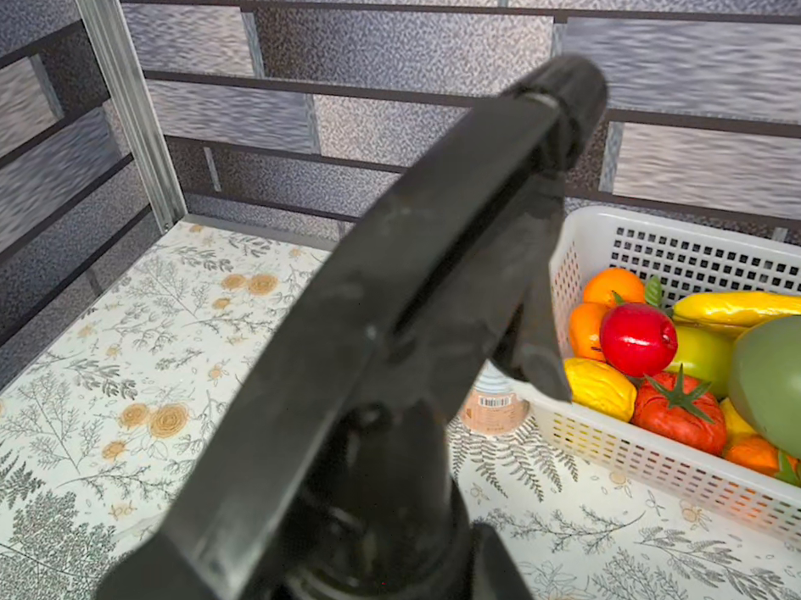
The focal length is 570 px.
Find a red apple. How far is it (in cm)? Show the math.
Position in the image: (635, 332)
Edges: (603, 350), (673, 327)
Apparent span = √((673 − 603)² + (350 − 327)²) = 74 px
Real span ≈ 6.1 cm
Depth = focal length × real span / apparent span = 570 × 6.1 / 74 = 47.0 cm
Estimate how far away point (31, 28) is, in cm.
66.8
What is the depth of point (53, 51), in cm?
69.9
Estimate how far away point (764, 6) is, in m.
0.487
